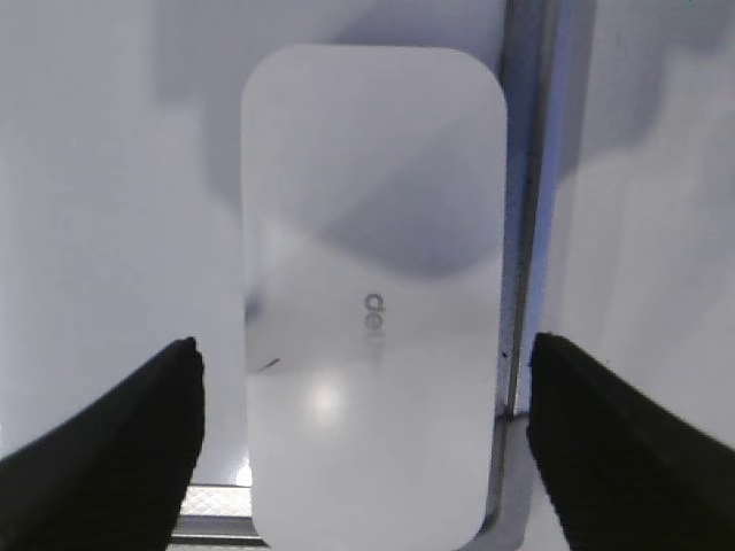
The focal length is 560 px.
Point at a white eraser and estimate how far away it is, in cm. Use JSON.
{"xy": [374, 230], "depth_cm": 13.5}
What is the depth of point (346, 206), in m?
0.134
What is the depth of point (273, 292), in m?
0.136
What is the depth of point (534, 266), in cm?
17.2
